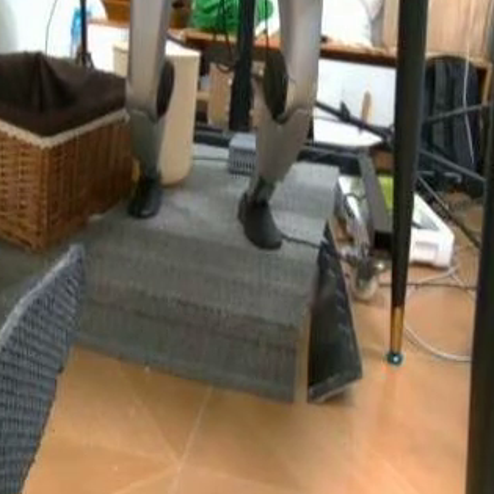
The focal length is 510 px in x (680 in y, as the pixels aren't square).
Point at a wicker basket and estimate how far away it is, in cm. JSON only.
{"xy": [27, 160], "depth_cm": 95.1}
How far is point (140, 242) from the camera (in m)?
1.073
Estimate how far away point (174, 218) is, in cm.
120.0
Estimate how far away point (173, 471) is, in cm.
73.4
